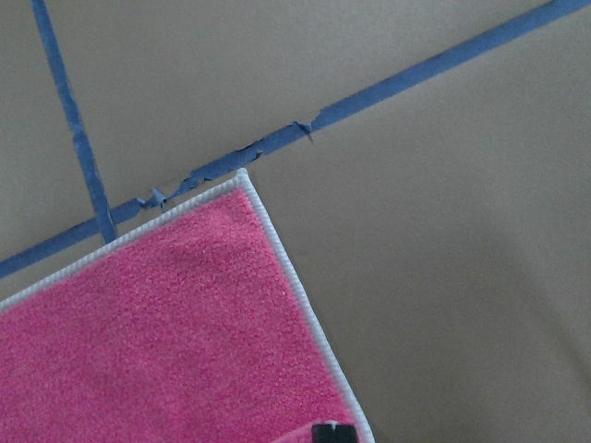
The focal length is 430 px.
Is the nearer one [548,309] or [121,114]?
[548,309]

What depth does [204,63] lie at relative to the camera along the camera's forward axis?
254 millimetres

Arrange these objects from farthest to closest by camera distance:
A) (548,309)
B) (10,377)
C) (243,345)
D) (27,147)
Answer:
(27,147)
(10,377)
(243,345)
(548,309)

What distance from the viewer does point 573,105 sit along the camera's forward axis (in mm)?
208

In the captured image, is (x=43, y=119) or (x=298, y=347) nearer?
(x=298, y=347)

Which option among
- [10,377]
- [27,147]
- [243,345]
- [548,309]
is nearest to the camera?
[548,309]

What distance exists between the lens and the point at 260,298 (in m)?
0.226

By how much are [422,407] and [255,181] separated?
143 millimetres

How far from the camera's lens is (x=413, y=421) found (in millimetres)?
205

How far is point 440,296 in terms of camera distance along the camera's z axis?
8.26 inches

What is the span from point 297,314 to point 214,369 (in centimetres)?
5.4

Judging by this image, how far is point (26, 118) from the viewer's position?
0.276 metres

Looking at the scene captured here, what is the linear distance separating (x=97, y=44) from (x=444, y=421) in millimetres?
295

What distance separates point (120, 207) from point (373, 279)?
153mm

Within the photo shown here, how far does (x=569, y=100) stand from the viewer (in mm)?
209

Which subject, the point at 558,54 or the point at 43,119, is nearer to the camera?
the point at 558,54

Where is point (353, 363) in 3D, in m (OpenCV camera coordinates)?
(0.028, 0.072, 0.214)

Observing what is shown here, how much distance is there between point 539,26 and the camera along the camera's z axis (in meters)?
0.216

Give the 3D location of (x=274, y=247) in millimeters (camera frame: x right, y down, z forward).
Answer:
(-12, 15, 229)

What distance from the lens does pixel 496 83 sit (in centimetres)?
21.7

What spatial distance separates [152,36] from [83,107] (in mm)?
62

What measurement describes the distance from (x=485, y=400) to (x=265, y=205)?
14.5 cm

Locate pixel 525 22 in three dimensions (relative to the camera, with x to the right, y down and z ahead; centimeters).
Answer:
(11.7, -10.1, 21.8)
